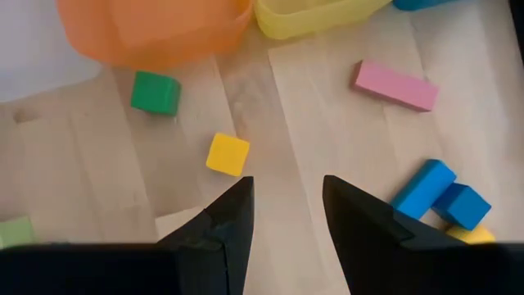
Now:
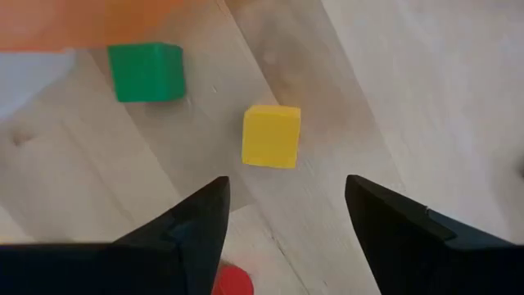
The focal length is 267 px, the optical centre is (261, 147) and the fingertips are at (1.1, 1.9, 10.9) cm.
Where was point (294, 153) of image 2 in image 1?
[241, 167]
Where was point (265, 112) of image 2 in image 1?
[228, 137]
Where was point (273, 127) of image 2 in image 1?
[232, 145]
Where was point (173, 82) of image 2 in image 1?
[172, 104]
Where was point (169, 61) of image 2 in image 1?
[173, 91]
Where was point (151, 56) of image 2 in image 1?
[165, 84]
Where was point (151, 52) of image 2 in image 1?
[166, 82]
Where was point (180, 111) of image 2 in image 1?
[167, 125]
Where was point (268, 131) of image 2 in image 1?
[228, 147]
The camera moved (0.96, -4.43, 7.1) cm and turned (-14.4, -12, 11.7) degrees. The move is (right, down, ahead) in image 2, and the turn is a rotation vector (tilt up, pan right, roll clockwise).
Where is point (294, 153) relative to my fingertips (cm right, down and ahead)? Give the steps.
Same point in image 1: (241, 167)
Lens distortion: small
Corrected for the turn = (241, 167) rotated by (14.4, 12, -11.7) degrees = (295, 97)
Shift in y = 97 - 153 = -56 px
Pixels from centre = 97 - 147 = -50 px
Depth = (focal length × move down - pixels from centre × move ahead) / shift = (267 × (-4.43) - (-50) × 7.1) / (-56) = (-1182.81 - (-355)) / (-56) = -827.81 / (-56) = 14.8 cm
Right of the camera = (x - centre x) × depth / focal length = (294 - 261) × 14.8 / 267 = 1.8 cm
Down from the camera = (y - centre y) × depth / focal length = (153 - 147) × 14.8 / 267 = 0.3 cm
Offset = (right, down, depth) - fingertips = (1.8, 0.3, 14.8) - (1.1, 1.9, 10.9) = (0.7, -1.6, 3.9) cm
Between the fingers? no
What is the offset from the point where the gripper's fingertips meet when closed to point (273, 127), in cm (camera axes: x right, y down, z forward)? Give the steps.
Same point in image 1: (232, 145)
Lens distortion: small
Corrected for the turn = (232, 145) rotated by (14.4, 12, -11.7) degrees = (281, 77)
Shift in y = 77 - 127 = -50 px
Pixels from centre = 77 - 147 = -70 px
Depth = (focal length × move down - pixels from centre × move ahead) / shift = (267 × (-4.43) - (-70) × 7.1) / (-50) = (-1182.81 - (-497)) / (-50) = -685.81 / (-50) = 13.7 cm
Right of the camera = (x - centre x) × depth / focal length = (273 - 261) × 13.7 / 267 = 0.6 cm
Down from the camera = (y - centre y) × depth / focal length = (127 - 147) × 13.7 / 267 = -1.0 cm
Offset = (right, down, depth) - fingertips = (0.6, -1.0, 13.7) - (1.1, 1.9, 10.9) = (-0.5, -2.9, 2.8) cm
Between the fingers? no
